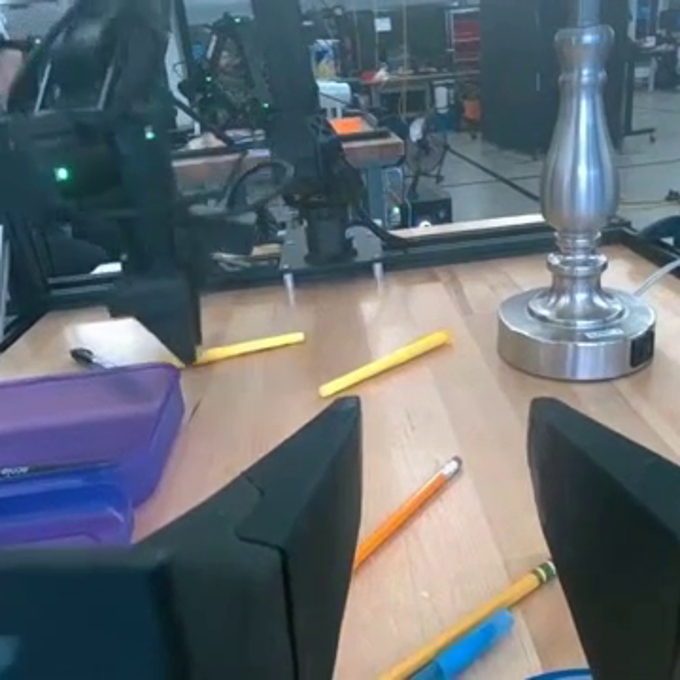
**Question:** If a waterline drawn on the image rose steadily from its bottom edge, which of the orange pencil seen at (424, 493) or the light blue pen seen at (467, 650) would it reach last?
**Answer:** the orange pencil

**Question:** Sorting detections by x ascending, would the light blue pen seen at (467, 650) come after or before an object sitting exactly at the image centre?
**Answer:** after

**Question:** Compared with the right side of the image, does the left side show less or more of the light blue pen seen at (467, 650)?
**Answer:** less

